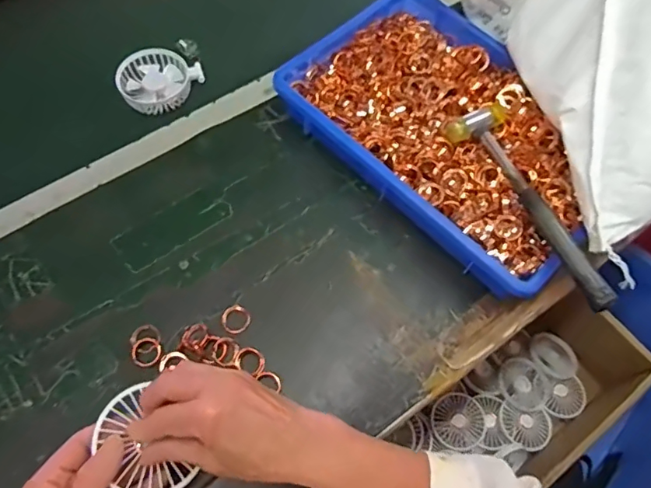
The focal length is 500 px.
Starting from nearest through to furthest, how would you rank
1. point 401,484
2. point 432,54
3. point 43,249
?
point 401,484 < point 43,249 < point 432,54

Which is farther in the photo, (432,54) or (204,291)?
(432,54)

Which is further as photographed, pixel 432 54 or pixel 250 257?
pixel 432 54

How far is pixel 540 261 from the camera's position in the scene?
497mm

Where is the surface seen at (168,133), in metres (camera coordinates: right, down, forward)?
(-0.189, -0.134, 0.601)

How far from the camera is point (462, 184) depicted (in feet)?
1.710

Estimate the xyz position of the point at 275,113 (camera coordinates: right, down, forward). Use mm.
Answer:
(-62, -162, 621)

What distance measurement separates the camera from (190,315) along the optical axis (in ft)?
1.678

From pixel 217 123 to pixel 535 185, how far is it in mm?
371

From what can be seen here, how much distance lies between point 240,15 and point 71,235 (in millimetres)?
390

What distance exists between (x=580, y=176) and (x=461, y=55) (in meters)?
0.218

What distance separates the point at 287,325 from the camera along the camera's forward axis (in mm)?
513

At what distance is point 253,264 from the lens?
21.17 inches

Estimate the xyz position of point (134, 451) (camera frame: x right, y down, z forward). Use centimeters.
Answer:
(-14.7, 16.1, 38.6)

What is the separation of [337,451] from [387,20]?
512 mm

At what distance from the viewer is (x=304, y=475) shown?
0.351m

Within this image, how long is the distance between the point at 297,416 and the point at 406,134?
1.096ft

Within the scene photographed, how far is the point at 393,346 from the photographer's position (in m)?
0.511

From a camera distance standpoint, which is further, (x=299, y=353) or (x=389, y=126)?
(x=389, y=126)

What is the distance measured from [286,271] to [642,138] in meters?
0.360

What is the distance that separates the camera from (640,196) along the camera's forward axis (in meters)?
0.454

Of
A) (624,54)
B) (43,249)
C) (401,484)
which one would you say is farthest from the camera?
(43,249)

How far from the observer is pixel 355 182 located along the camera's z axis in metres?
0.587
